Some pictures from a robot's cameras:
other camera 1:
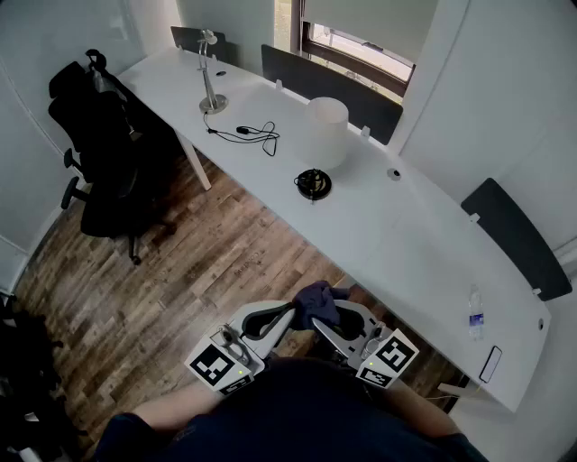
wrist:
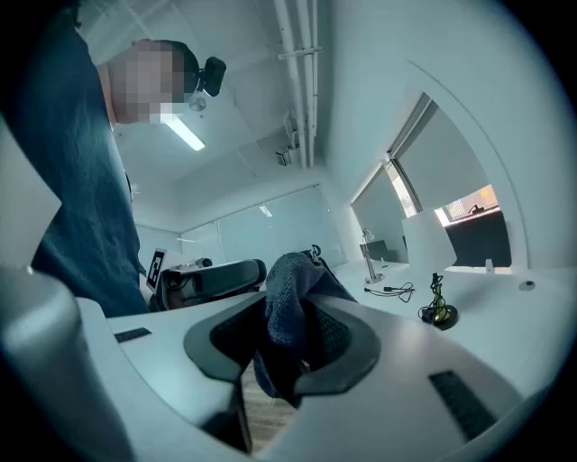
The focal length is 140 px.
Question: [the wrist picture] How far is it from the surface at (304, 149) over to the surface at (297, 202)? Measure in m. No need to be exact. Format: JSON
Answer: {"estimate_m": 1.0}

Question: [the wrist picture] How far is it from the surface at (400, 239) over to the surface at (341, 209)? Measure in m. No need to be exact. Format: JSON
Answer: {"estimate_m": 1.4}

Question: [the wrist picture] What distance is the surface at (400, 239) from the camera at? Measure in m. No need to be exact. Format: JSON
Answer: {"estimate_m": 1.2}

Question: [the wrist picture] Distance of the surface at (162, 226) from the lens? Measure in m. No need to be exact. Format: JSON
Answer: {"estimate_m": 2.4}

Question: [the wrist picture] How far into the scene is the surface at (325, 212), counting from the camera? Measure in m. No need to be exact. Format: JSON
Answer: {"estimate_m": 2.6}

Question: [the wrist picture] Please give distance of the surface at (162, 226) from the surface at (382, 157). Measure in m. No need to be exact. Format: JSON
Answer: {"estimate_m": 4.0}

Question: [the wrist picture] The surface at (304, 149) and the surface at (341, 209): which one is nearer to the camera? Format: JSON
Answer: {"estimate": "surface at (304, 149)"}

